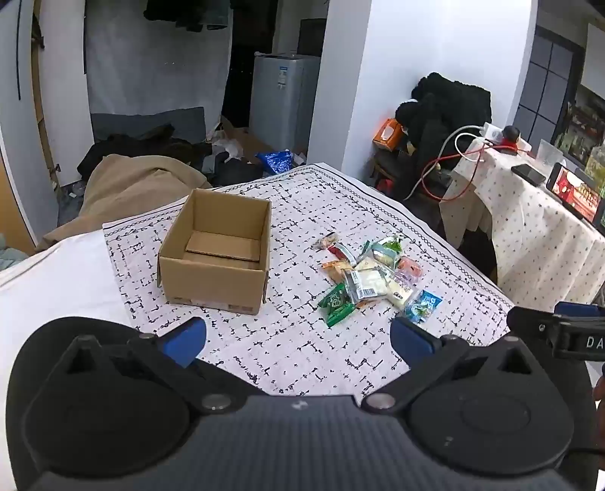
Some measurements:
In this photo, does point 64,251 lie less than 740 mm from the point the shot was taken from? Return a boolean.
True
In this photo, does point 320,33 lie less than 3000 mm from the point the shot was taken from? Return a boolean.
True
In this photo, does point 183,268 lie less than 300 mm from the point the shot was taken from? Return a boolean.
False
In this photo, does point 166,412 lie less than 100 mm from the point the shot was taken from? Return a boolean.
True
